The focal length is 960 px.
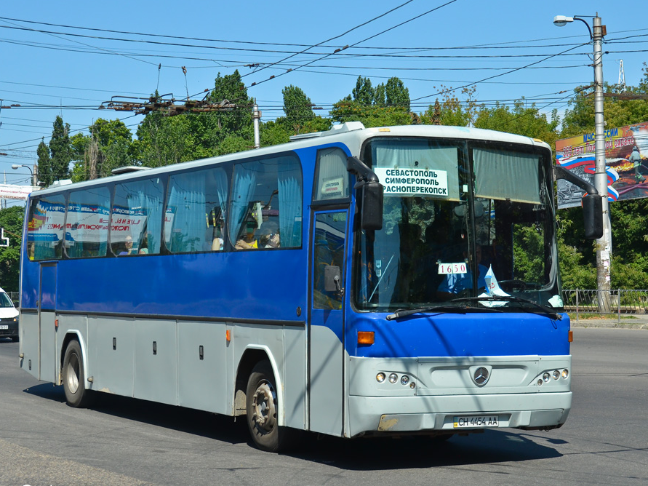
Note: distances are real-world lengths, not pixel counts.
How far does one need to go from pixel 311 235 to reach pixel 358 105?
2827 inches

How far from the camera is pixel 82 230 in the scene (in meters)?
14.2

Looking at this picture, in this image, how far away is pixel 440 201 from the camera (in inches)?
344

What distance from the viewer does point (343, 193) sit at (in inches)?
351

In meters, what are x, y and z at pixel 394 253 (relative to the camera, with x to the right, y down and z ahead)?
(0.63, 0.09, 8.54)

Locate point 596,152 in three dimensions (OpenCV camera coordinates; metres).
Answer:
(9.79, -3.26, 34.73)

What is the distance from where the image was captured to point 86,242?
14.0m

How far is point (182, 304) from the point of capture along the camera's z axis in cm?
1137

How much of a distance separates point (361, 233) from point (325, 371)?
133 centimetres

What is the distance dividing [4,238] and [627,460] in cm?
3988

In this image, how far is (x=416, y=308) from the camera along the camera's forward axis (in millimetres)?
8469

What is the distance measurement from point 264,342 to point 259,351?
0.24 metres

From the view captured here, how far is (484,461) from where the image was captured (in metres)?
9.08

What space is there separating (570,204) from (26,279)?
29030 mm

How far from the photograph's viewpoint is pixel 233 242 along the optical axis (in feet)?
34.4

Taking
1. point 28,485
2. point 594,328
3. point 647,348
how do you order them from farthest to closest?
point 594,328
point 647,348
point 28,485

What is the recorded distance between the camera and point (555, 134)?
56.5 metres

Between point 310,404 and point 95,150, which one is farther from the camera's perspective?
point 95,150

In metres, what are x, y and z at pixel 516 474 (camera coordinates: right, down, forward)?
(1.66, 2.00, 8.30)

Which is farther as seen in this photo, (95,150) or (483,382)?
(95,150)

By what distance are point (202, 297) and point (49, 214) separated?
18.1 feet

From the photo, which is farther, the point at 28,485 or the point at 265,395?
the point at 265,395

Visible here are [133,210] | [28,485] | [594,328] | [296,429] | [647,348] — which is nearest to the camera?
[28,485]
